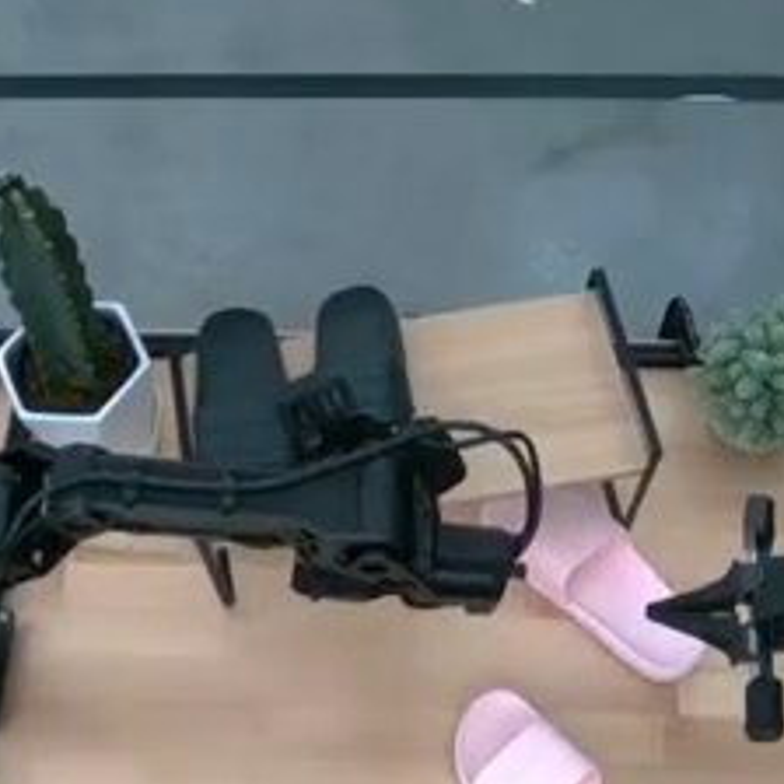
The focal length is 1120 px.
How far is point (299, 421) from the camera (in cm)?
81.3
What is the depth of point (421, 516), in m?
0.763
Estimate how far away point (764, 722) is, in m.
0.811
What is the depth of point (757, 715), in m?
0.812
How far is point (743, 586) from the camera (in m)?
0.856
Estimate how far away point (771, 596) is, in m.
0.792
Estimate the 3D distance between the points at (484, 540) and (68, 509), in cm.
27.7
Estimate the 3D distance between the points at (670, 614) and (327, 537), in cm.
31.8
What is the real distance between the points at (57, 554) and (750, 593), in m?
0.513
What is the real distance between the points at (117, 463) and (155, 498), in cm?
3.4
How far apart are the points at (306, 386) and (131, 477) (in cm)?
16.3
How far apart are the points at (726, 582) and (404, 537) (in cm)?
29.3
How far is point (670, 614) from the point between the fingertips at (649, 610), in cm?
1.9
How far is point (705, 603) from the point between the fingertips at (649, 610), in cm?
4.4
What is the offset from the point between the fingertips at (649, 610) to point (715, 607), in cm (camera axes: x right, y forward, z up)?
5.3, 0.0, 0.3
